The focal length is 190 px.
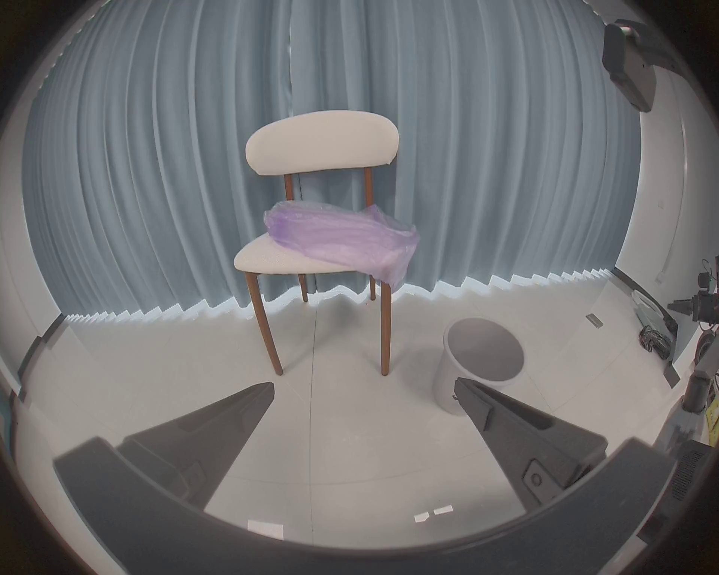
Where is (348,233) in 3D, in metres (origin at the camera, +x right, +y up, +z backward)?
(-0.023, 0.122, -0.422)

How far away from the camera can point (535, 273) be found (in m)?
1.065

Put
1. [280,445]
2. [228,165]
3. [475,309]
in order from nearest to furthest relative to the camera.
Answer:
1. [280,445]
2. [228,165]
3. [475,309]

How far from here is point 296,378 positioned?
620 mm

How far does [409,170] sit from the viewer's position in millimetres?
694

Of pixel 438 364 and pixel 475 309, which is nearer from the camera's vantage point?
pixel 438 364

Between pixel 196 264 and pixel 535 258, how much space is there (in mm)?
1912

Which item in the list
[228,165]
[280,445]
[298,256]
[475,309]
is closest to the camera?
[298,256]

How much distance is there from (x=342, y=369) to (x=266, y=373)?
28.0 centimetres

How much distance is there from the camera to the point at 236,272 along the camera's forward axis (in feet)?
2.638

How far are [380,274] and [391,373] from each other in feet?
1.430

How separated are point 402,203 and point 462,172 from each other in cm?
32.4

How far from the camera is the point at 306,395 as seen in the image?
56.7cm

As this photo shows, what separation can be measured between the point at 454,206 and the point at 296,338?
3.033 feet

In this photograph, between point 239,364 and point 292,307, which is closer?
point 239,364

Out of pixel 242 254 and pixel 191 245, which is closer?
pixel 242 254

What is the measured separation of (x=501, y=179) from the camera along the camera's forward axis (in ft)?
2.354

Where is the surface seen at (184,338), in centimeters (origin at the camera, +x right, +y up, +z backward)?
(-85.5, -24.8, -73.1)

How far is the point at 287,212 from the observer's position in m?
0.465

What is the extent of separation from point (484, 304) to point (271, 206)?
112.8 centimetres

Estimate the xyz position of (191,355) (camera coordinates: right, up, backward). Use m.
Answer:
(-0.734, -0.295, -0.659)

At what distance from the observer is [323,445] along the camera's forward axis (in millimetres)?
440

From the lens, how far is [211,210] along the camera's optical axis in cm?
62.0
